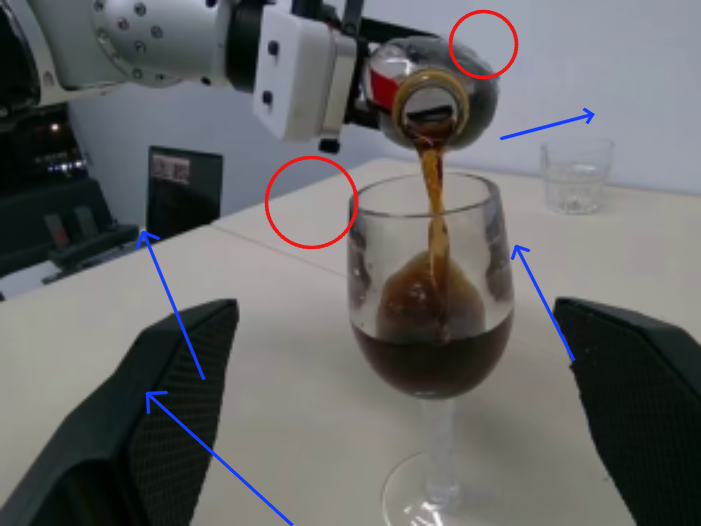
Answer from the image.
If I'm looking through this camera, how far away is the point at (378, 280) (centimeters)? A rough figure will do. About 19 cm
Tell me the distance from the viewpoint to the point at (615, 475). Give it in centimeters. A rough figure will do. About 8 cm
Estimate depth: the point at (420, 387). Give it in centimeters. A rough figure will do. About 20 cm
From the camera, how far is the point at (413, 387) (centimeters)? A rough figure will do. About 20 cm
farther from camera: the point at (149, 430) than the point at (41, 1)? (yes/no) No
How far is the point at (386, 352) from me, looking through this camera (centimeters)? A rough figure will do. About 20 cm
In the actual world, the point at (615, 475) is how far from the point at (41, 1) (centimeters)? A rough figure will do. About 29 cm
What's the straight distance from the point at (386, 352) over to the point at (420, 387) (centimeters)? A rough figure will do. About 2 cm
